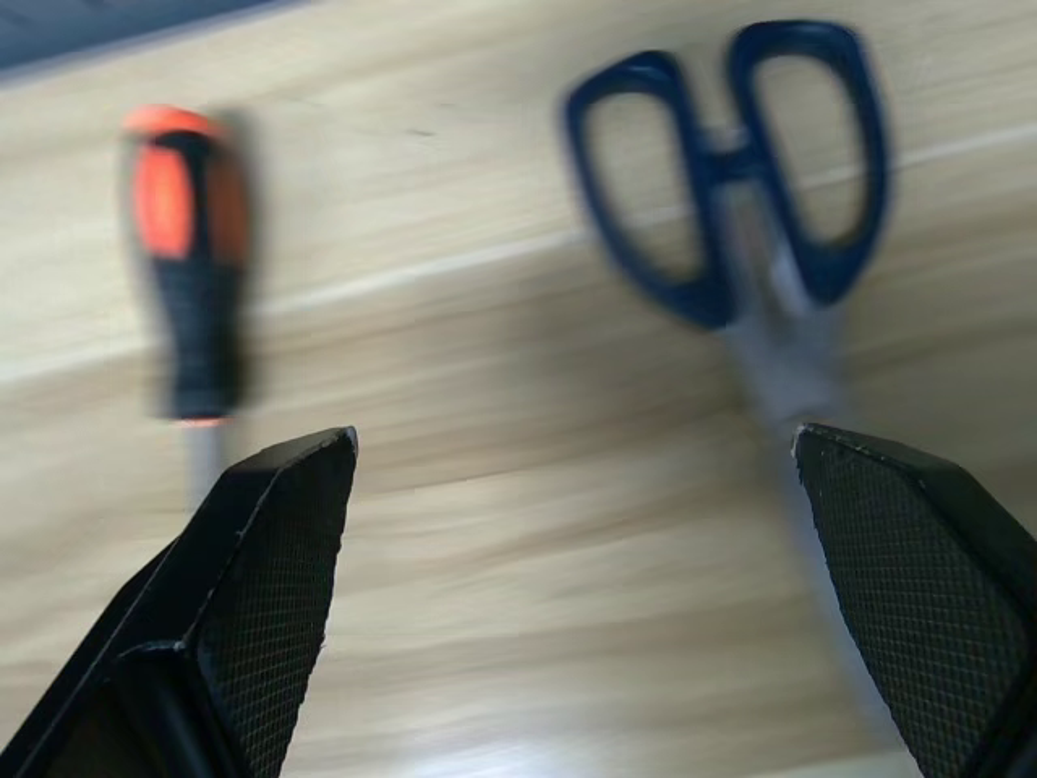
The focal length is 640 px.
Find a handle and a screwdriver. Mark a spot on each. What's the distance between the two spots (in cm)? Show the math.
Handle: at (830, 266), depth ≈ 16.3 cm
Screwdriver: at (188, 206), depth ≈ 17.8 cm
Gap across the image ≈ 17.4 cm
Depth gap = 17.8 - 16.3 = 1.5 cm
Total distance = √(gap across the image² + depth gap²) = √(17.4² + 1.5²) = 17.5 cm
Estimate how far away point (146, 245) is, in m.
0.179
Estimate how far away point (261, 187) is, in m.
0.196
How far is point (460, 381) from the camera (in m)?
0.179
